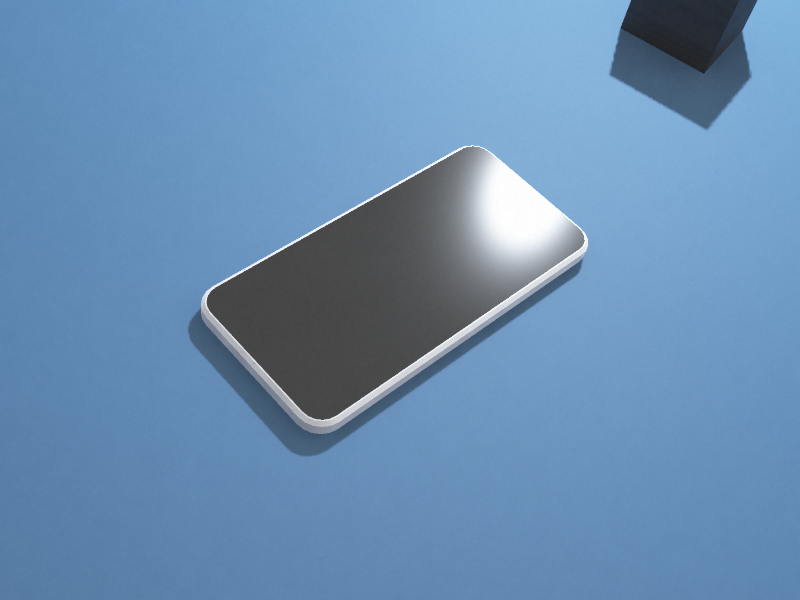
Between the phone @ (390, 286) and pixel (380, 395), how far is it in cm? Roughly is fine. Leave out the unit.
5
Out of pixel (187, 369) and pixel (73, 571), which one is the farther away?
pixel (187, 369)
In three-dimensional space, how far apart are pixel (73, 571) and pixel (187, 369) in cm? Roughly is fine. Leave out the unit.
8
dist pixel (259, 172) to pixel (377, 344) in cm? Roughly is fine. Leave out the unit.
11
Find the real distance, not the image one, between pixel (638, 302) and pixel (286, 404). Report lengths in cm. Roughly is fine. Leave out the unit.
16
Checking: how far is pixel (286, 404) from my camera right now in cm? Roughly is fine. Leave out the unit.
38
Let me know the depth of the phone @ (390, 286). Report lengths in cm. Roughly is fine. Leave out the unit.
42
